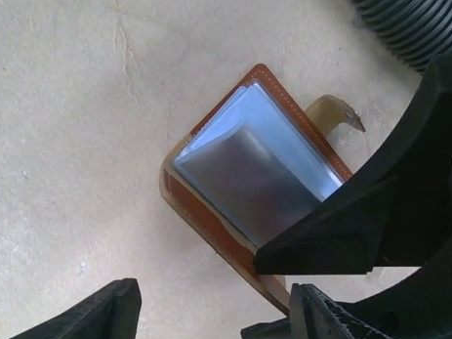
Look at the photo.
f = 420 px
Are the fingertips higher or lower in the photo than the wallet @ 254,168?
lower
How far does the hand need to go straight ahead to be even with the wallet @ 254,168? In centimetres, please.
9.1 centimetres
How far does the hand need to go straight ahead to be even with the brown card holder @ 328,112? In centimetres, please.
14.2 centimetres
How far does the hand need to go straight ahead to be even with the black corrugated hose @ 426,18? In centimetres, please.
15.4 centimetres
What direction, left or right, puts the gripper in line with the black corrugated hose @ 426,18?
right
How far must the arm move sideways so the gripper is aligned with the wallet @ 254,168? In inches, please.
0.7 inches to the right
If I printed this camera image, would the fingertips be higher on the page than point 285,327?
yes
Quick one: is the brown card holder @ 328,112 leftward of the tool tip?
no
